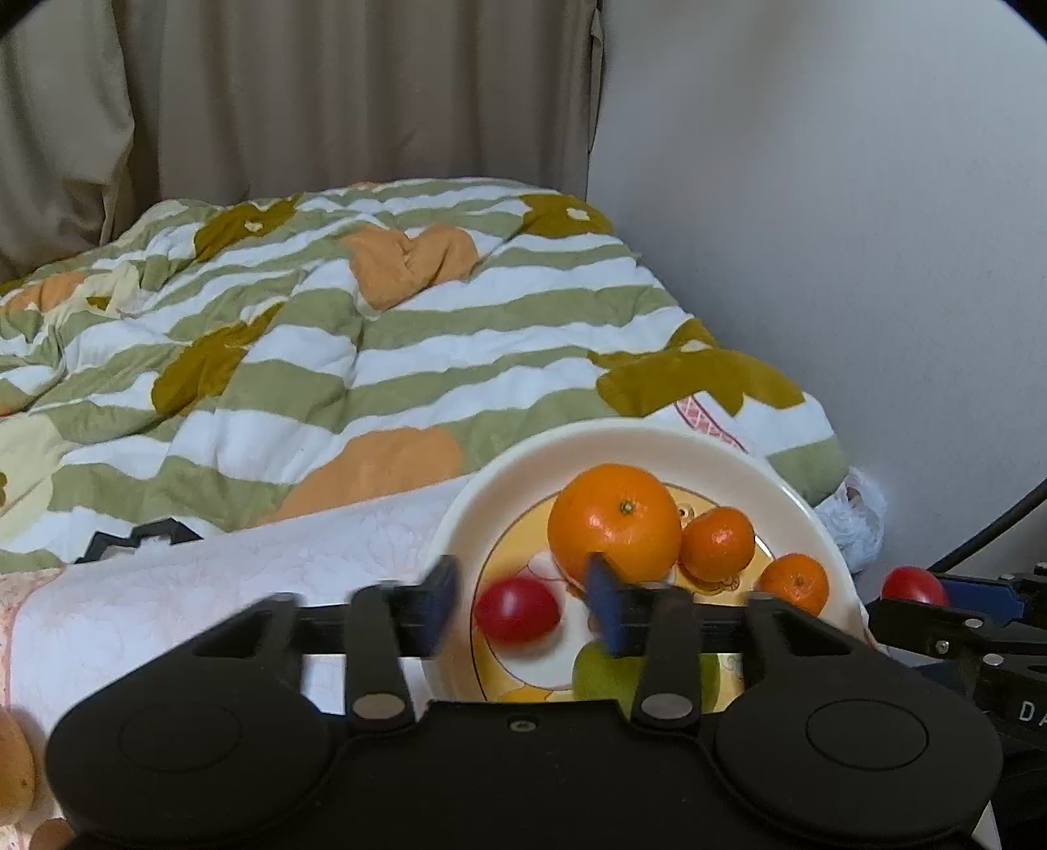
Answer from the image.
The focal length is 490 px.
Exceeds 0.01m in width: the red tomato at (517,609)?
=> Yes.
Could you check which is nearer to the camera, the green fruit at (609,674) or the cream plate at (655,439)?
=> green fruit
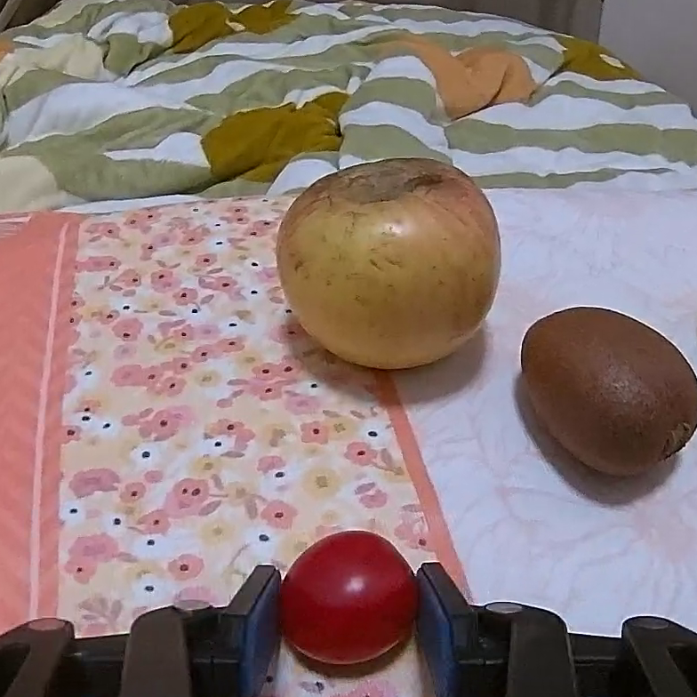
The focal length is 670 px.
Exceeds 0.04m in width: the yellowish apple at (389,260)?
=> Yes.
Could you check which is nearer to the camera, the cloth at (192,381) or the cherry tomato at (348,597)?
=> cherry tomato
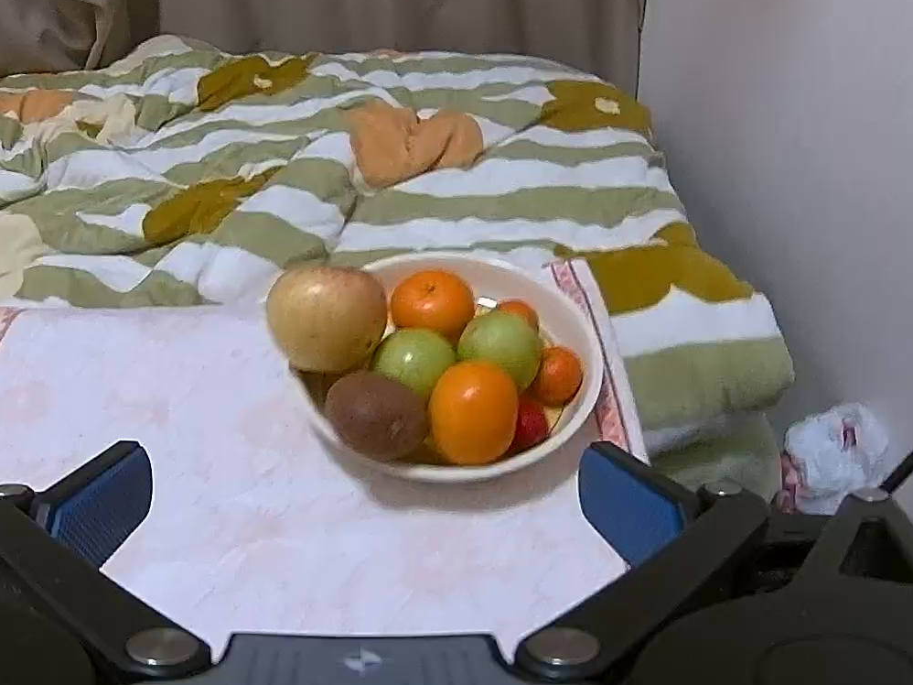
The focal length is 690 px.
Exceeds 0.05m in width: the big yellow-red apple at (325,317)?
=> Yes.
Could you check which is nearer to the camera, the red fruit at (531,426) or the cream bowl at (575,324)?
=> red fruit
